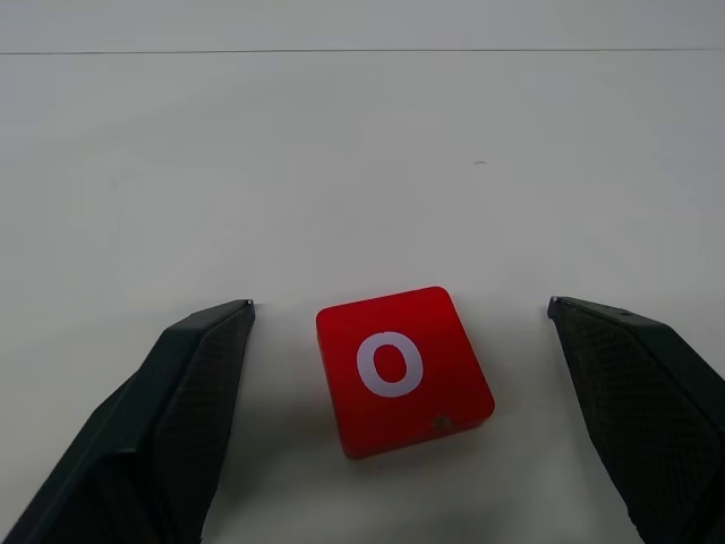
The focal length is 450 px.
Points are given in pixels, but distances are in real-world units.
- Calculate the distance from the spot at <245, 486> to the spot at <189, 317>.
- about 3.6 centimetres
- Is the spot at <301, 486> located more distant from the camera compared to the spot at <662, 364>? Yes or no?
- yes
- Which of the spot at <484, 351> and the spot at <245, 486> is at the greater distance from the camera?
- the spot at <484, 351>
- How far away does the spot at <189, 317> sit from the point where this was shot?
- about 8.3 centimetres
- In the actual world, the spot at <344, 388> is how far from the spot at <484, 351>?
- about 3.9 centimetres
- How far back from the lens is the spot at <462, 512>?
- about 9.0 centimetres
- Range to the spot at <344, 388>?
- about 9.2 centimetres
